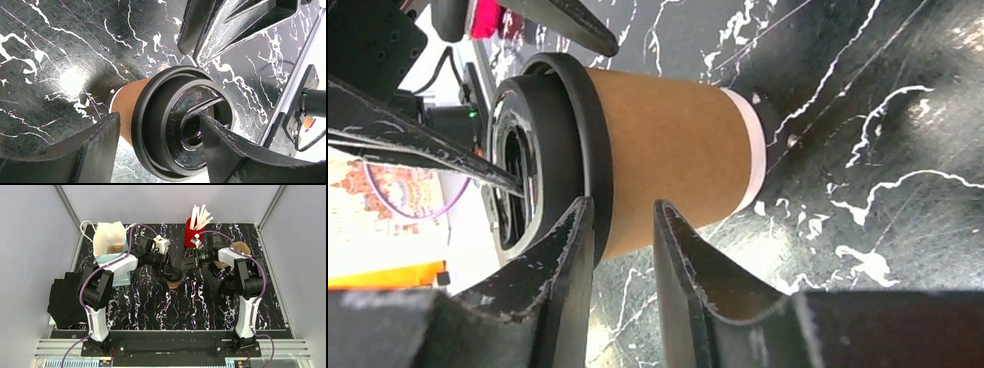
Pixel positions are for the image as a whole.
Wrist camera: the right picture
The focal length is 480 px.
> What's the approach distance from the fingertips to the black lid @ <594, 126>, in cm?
2.2cm
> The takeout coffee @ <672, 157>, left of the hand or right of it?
right
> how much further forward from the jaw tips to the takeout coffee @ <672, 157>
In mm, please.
28mm
